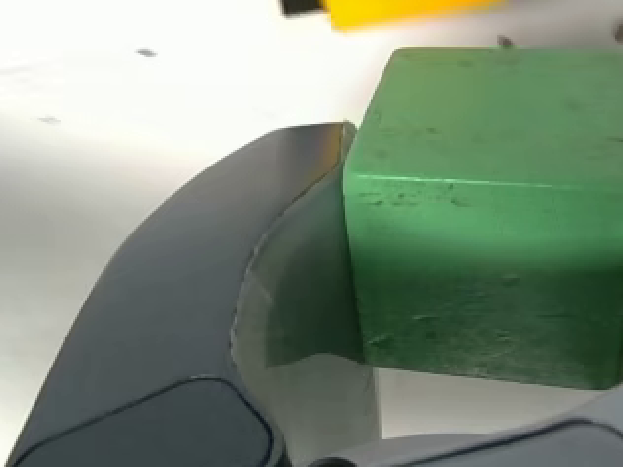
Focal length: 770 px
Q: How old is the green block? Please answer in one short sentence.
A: The age of the green block cannot be determined from the photo.
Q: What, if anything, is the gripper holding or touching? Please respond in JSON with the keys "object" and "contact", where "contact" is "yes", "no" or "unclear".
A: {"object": "green block", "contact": "yes"}
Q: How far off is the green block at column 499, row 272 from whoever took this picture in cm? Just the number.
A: 10.7
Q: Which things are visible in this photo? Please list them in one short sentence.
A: The photo shows a green block, grey gripper fingers, and part of a yellow-orange and black object on a pale surface with dark marks.
